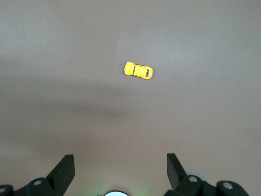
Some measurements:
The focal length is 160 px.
**Question:** What would a ruler say the yellow beetle car near <138, 71> is, lengthwise?
**Answer:** Best guess, 10.5 cm.

**Question:** Quick check: width of the yellow beetle car near <138, 71>?
**Answer:** Around 4.3 cm, I'd say.

**Question:** How far from the camera would you say the yellow beetle car near <138, 71> is?
**Answer:** Somewhere near 55.1 cm.

